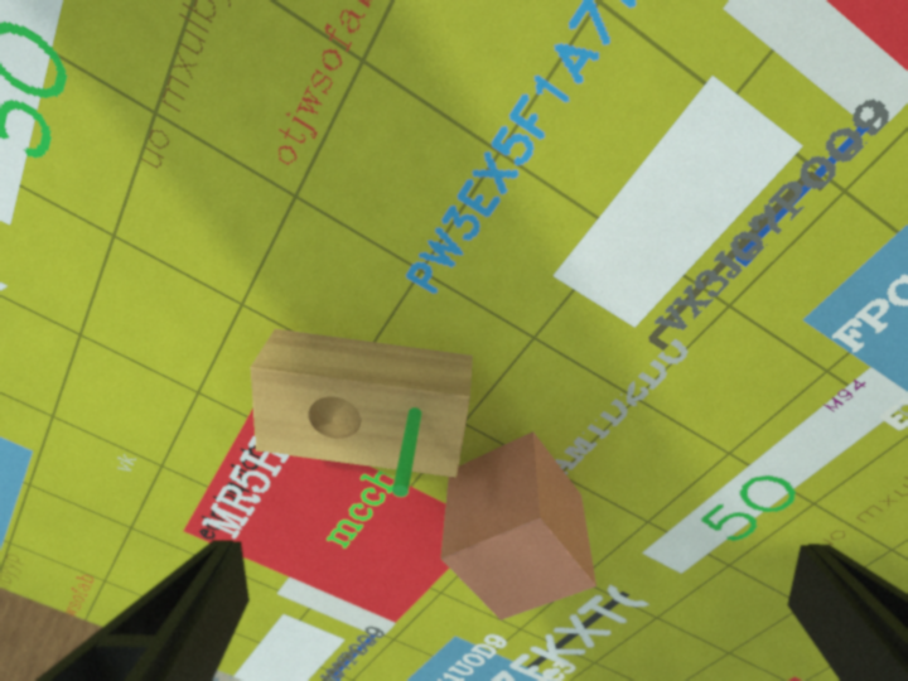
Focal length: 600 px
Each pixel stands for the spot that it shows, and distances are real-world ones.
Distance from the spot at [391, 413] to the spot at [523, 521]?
approx. 0.049 m
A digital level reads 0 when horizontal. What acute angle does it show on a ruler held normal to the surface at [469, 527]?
approx. 0°
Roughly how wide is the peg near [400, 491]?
approx. 0.004 m
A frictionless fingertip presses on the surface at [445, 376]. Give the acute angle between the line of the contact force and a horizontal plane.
approx. 0°
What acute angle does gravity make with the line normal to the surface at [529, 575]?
approx. 0°
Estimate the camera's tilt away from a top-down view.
approx. 31°
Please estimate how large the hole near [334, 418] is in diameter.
approx. 0.016 m
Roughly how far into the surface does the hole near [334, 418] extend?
approx. 0.007 m
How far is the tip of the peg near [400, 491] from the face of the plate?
approx. 0.031 m
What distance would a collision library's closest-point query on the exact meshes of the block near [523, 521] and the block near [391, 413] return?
approx. 0.012 m
